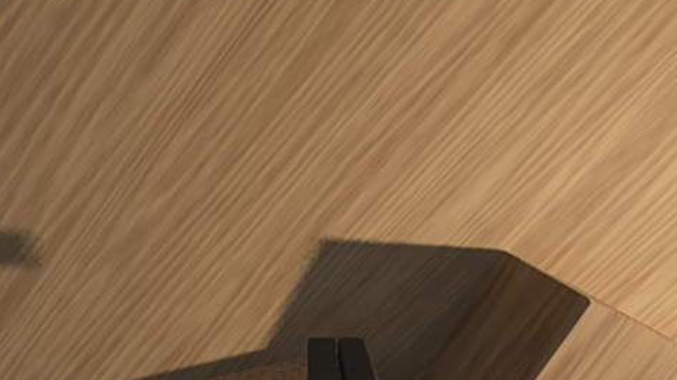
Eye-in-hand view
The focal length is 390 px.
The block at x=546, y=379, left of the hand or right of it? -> right
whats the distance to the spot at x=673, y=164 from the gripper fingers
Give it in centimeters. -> 20.4 cm
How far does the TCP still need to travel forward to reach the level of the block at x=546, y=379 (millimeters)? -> 27 mm
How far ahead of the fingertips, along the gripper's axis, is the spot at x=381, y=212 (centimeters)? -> 9.6 cm
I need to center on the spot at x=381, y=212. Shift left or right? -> right
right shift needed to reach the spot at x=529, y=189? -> yes
